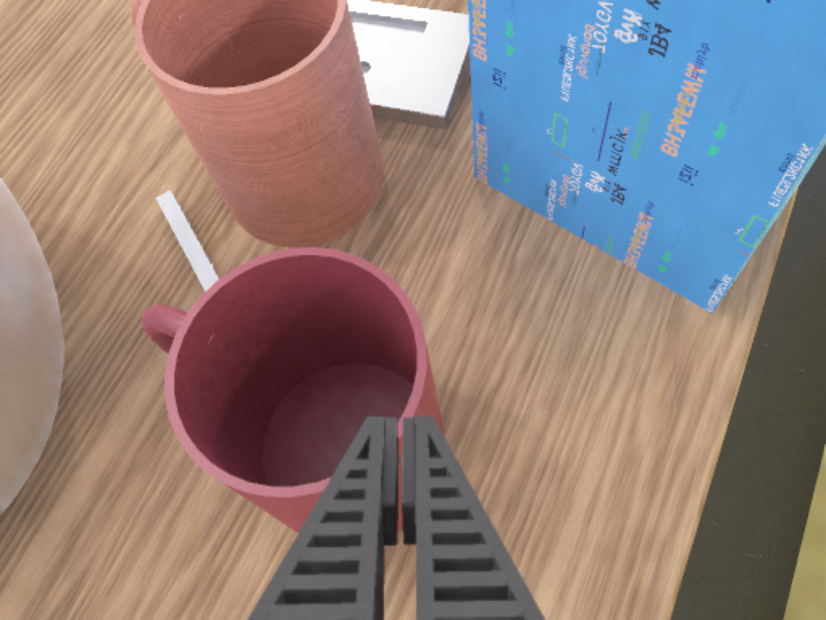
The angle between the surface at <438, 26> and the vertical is 90°.
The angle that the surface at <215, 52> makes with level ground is 90°.
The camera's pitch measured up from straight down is 26°.
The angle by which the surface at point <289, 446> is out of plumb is 90°.
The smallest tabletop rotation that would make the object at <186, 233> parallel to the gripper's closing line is 60°.
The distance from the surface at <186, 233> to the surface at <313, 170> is 0.089 m.
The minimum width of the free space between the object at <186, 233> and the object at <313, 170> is 0.021 m.
